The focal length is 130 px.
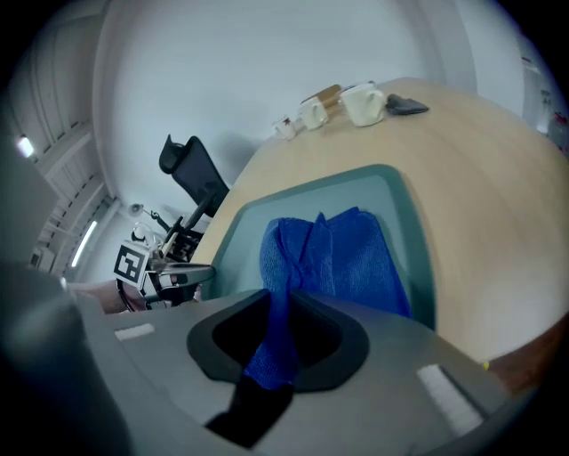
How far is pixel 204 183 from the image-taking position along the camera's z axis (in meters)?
0.83

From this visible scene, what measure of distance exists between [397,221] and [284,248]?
123 millimetres

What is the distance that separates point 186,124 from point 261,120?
0.67 metres

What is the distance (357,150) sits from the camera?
0.22 meters

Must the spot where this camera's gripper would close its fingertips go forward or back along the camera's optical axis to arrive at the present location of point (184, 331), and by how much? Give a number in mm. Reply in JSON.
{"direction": "back", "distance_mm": 65}

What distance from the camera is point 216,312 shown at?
2.44 inches

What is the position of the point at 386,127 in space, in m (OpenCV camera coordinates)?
(0.224, -0.208, 0.209)

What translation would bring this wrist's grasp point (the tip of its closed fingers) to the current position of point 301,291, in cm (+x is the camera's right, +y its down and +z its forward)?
(2.1, -0.1, -1.1)

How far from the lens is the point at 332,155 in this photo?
262 millimetres

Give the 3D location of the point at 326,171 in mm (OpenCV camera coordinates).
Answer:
(84, -101, 242)

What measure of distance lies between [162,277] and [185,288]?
0.05 meters

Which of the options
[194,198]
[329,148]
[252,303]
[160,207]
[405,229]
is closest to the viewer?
[252,303]

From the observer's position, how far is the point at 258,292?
0.09 metres

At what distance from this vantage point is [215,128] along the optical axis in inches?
32.70

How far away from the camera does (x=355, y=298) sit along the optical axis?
11.2 centimetres

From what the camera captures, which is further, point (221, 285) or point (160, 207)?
point (160, 207)

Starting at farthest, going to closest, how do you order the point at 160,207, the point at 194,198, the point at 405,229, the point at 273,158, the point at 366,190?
the point at 160,207 → the point at 194,198 → the point at 273,158 → the point at 366,190 → the point at 405,229

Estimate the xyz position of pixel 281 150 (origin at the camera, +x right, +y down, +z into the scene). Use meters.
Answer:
(-0.006, -0.291, 0.488)

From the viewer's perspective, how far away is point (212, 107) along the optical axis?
697mm

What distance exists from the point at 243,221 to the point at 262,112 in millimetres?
811

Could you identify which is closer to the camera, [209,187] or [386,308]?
[386,308]

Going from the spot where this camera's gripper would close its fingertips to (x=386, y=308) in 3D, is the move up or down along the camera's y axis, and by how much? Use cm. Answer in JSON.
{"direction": "down", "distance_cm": 2.8}

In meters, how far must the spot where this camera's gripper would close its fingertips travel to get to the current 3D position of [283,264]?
0.02

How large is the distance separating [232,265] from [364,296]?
0.22m

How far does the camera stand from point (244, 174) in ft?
1.94

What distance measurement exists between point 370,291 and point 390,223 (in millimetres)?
75

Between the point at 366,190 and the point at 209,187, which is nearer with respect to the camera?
the point at 366,190
